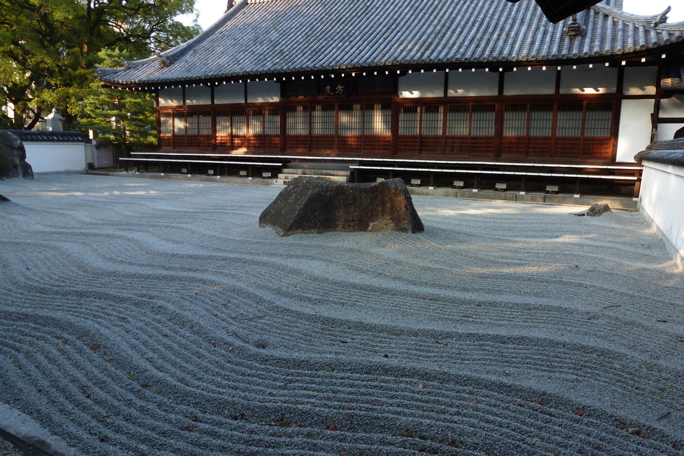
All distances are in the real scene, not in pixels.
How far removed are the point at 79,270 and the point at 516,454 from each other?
5.70 metres

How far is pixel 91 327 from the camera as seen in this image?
439 cm

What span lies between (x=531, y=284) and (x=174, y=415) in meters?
4.28

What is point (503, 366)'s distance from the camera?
366 centimetres

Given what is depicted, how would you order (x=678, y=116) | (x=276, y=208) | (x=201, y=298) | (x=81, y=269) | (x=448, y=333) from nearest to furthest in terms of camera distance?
(x=448, y=333) < (x=201, y=298) < (x=81, y=269) < (x=276, y=208) < (x=678, y=116)

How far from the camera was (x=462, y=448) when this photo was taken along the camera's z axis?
2691mm

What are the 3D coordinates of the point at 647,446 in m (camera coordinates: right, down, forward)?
(1.72, 1.23, 2.74)

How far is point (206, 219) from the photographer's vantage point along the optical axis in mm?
10195

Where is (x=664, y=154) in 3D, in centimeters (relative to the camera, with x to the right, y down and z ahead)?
(554, -126, 840)

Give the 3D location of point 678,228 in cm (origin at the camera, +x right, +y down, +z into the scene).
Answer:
(484, 1, 700)

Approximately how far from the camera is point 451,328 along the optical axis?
445 centimetres

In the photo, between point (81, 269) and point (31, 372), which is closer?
point (31, 372)

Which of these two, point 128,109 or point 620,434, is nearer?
point 620,434

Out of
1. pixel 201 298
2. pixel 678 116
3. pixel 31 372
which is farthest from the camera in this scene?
pixel 678 116

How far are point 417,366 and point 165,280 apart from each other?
3488 millimetres

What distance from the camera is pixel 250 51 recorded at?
63.1 ft

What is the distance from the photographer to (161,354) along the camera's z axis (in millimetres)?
3896

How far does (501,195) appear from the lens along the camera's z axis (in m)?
14.4

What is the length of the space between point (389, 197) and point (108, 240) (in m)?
4.71

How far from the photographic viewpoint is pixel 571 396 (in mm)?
3236

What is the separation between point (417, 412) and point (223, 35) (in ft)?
72.1

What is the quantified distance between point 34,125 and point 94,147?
7.13m

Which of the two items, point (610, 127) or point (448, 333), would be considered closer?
point (448, 333)
